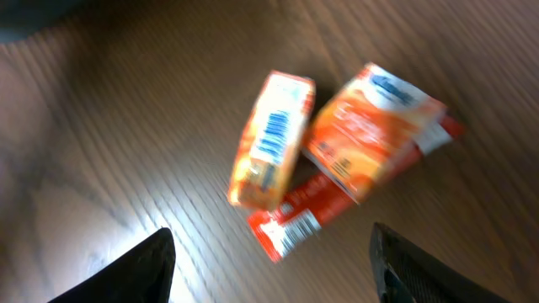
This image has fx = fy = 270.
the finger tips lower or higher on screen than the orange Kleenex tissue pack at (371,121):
lower
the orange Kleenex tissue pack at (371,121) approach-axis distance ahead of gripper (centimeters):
8
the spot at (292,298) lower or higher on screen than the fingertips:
lower
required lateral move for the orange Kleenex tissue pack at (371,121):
right
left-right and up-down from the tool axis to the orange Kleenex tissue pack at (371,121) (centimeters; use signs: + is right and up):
(6, 2)
